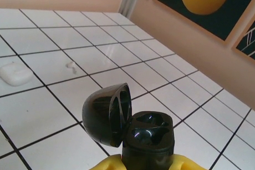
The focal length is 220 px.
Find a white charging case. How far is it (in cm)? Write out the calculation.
Position in the image: (15, 74)
Edges: (6, 64), (25, 83)
Size in the image = √((25 - 6)² + (83 - 64)²) = 27 px
Physical size ≈ 4.6 cm
Distance from the camera = focal length · physical size / size in the image = 220 · 4.6 / 27 = 37.5 cm
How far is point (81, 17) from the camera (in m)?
0.695
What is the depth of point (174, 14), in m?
0.802
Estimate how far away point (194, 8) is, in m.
0.756
